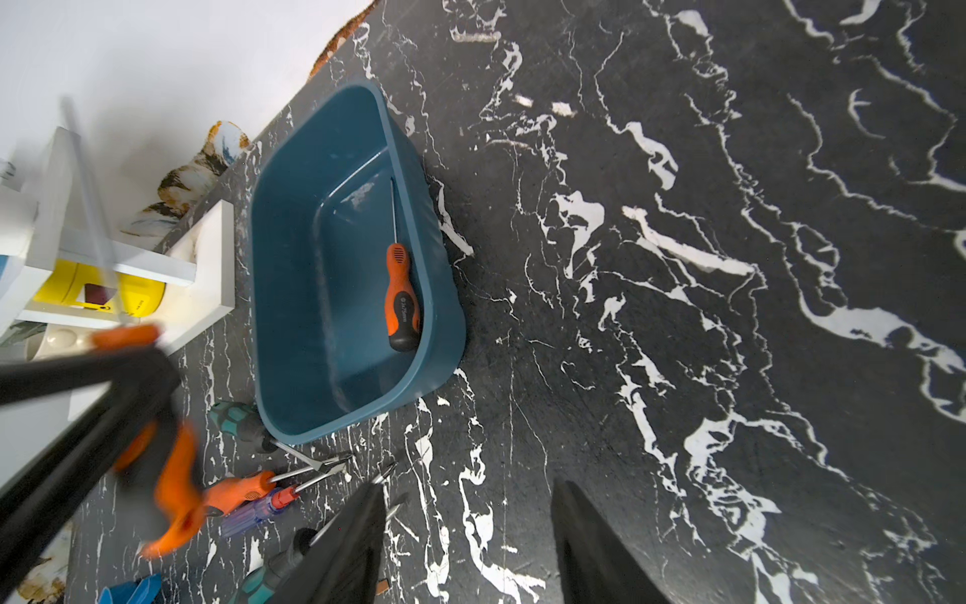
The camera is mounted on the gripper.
lateral delta fingertips to the screwdriver @ (404, 323)
Left: 5.0 centimeters
How far does the TCP still need to travel forward to reach the level of the screwdriver @ (404, 323)?
15.8 centimeters
